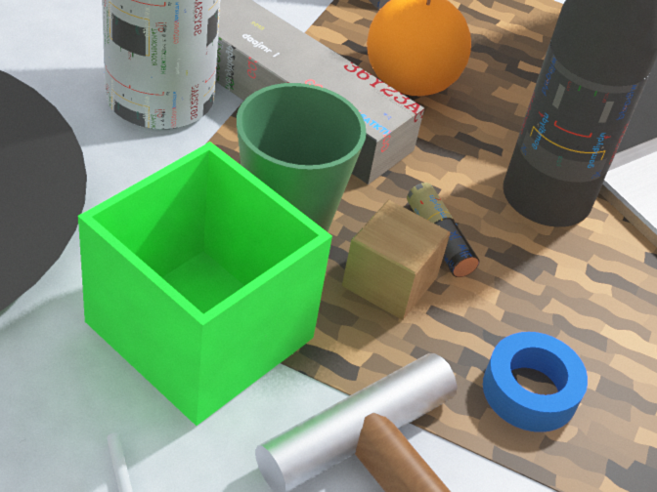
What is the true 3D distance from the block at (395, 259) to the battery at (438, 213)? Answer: approximately 75 mm
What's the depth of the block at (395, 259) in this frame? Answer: approximately 594 mm
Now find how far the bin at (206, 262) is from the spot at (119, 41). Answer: approximately 148 mm
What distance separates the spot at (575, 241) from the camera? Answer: approximately 681 mm
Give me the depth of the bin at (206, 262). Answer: approximately 627 mm
